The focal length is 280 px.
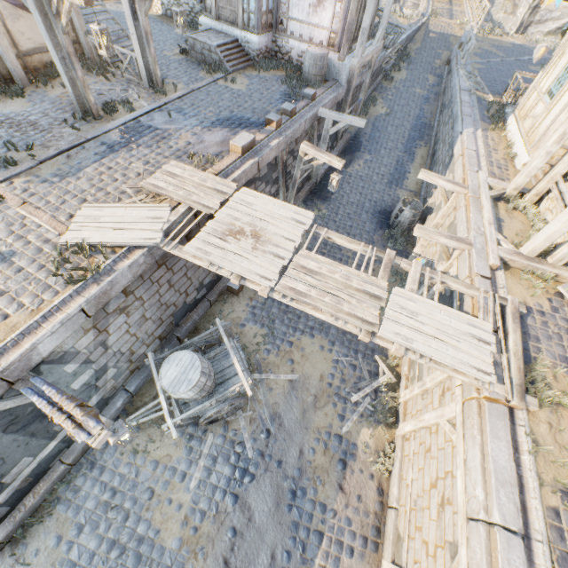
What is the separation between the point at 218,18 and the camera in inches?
488

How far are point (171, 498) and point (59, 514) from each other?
2.25 metres

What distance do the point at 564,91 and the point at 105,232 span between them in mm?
13670

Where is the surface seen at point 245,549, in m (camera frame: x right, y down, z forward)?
(-0.81, 5.55, 5.93)

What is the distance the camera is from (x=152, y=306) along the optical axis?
703 centimetres

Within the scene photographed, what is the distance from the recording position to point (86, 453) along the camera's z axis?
659cm

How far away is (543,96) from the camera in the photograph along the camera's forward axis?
9.88m

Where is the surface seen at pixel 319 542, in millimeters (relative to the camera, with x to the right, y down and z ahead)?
(755, 5572, 6117)

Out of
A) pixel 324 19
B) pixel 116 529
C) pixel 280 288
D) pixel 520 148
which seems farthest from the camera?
pixel 324 19

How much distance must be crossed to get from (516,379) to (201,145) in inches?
374

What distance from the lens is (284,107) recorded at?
970 cm

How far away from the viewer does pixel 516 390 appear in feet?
16.0

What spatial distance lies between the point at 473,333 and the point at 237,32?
48.0ft

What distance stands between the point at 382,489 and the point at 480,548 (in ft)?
10.8

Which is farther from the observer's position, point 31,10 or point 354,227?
point 354,227

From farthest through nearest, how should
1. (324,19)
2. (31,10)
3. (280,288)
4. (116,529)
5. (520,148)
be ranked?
(324,19)
(520,148)
(31,10)
(116,529)
(280,288)

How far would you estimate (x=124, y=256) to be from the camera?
19.2 ft

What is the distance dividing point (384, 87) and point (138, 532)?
2261cm

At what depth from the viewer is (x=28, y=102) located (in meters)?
8.93

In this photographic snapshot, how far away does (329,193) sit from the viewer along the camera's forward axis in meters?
13.2

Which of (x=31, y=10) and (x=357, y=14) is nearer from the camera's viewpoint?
(x=31, y=10)

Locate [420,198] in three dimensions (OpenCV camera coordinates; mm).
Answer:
(6367, -4003, 13273)

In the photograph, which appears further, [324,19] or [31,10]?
[324,19]
